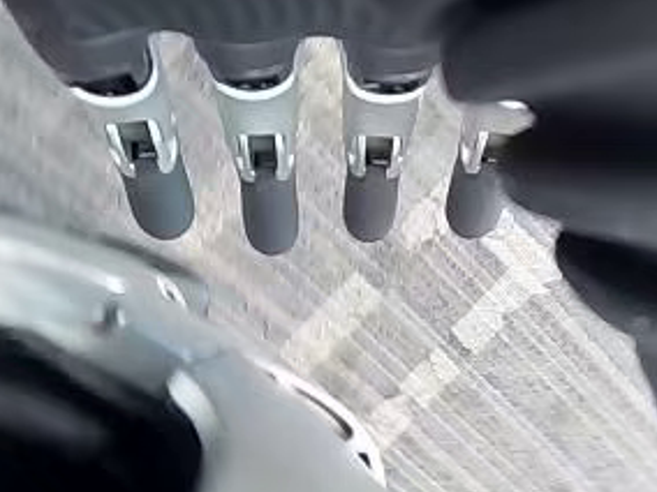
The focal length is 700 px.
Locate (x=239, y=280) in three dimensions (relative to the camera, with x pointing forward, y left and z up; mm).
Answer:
(618, 76, -31)

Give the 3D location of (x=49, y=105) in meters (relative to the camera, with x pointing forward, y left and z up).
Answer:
(0.583, 0.216, 0.109)

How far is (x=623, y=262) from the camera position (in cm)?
5.5

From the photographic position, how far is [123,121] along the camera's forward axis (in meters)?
0.148

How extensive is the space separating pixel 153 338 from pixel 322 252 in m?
0.413

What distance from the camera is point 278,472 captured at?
0.105m

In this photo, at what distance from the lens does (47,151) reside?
1.932ft

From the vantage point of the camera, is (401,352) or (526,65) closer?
(526,65)

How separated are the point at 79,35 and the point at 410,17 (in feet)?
0.208

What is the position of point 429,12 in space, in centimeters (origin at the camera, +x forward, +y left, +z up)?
(5.7, -0.8, 1.9)

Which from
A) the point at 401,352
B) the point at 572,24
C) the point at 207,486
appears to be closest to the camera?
the point at 572,24

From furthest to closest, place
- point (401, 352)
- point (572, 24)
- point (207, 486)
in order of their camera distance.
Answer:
point (401, 352), point (207, 486), point (572, 24)

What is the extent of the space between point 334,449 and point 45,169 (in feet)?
1.710

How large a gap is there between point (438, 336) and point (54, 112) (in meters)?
0.380

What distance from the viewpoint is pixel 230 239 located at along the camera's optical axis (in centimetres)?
61.3

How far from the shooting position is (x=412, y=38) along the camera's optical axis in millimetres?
67

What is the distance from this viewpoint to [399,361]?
65.6cm

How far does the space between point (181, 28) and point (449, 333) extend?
0.589 m

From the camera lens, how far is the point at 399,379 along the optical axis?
0.659 metres

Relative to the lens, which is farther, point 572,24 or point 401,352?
point 401,352

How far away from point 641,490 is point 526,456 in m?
0.156

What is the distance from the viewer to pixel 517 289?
666 millimetres
